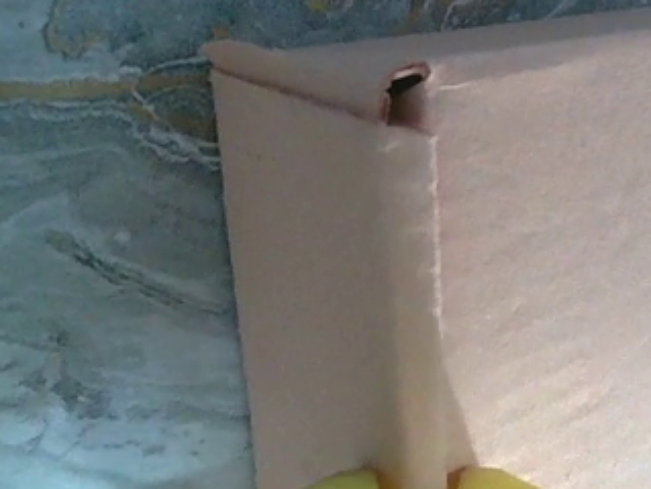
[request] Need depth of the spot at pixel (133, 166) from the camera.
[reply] roughly 0.102 m
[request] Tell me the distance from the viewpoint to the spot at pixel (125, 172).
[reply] roughly 0.102 m
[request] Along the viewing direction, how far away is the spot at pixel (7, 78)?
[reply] roughly 0.092 m
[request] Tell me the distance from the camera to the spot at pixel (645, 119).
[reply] roughly 0.090 m
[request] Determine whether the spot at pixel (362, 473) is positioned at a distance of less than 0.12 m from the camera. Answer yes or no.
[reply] yes
